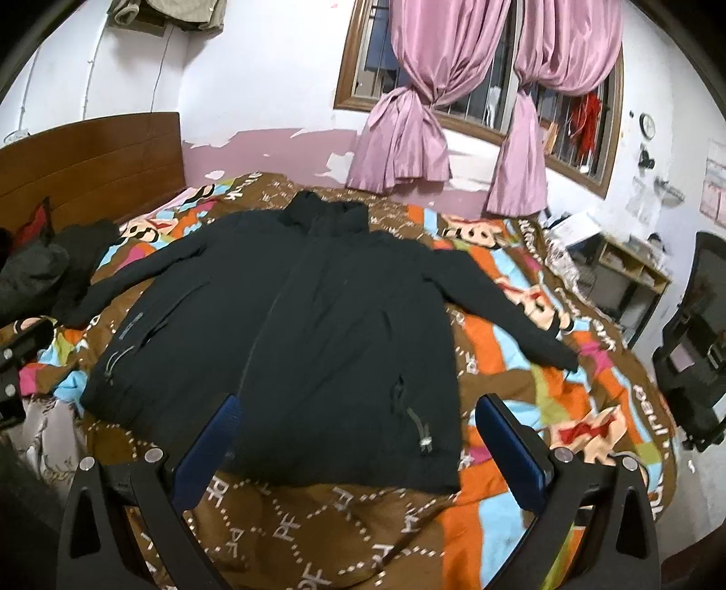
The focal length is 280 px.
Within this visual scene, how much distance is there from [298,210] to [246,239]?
0.171 meters

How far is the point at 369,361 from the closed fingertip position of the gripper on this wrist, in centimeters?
21.3

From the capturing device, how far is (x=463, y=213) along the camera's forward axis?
53.44 inches

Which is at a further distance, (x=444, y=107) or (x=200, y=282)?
(x=444, y=107)

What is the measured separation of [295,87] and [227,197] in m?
0.691

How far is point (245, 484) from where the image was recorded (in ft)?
0.760

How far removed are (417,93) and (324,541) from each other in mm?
1560

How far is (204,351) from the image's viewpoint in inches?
12.13

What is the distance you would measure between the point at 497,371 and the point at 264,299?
1.303 ft

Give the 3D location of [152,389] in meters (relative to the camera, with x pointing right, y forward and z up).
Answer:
(-0.238, 0.250, -0.086)

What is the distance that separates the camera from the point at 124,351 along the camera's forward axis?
0.258 meters

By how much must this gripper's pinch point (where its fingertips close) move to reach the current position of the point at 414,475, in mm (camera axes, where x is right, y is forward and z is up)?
(58, 124, -131)

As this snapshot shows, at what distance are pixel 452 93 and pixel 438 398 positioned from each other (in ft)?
4.556

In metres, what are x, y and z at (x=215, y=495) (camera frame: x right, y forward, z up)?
(-0.142, 0.206, -0.179)

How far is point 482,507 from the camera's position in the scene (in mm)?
249

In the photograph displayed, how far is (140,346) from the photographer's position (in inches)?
10.65

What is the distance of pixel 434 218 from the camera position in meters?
1.129

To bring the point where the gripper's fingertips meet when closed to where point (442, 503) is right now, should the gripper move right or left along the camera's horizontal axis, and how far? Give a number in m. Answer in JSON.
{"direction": "right", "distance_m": 0.093}

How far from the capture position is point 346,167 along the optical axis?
1262 millimetres

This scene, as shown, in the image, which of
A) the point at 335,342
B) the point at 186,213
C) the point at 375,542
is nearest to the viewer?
the point at 375,542

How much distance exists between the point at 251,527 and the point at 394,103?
58.28 inches

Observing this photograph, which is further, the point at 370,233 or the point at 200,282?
the point at 370,233

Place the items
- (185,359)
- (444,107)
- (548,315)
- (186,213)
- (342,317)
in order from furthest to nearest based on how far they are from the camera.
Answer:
1. (444,107)
2. (186,213)
3. (548,315)
4. (342,317)
5. (185,359)

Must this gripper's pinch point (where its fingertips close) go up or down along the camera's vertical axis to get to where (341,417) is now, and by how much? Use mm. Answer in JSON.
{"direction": "down", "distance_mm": 74}

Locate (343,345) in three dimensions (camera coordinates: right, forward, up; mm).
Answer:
(-19, 358, -39)

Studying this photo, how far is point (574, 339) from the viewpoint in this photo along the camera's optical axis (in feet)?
2.008

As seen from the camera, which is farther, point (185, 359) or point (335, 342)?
point (335, 342)
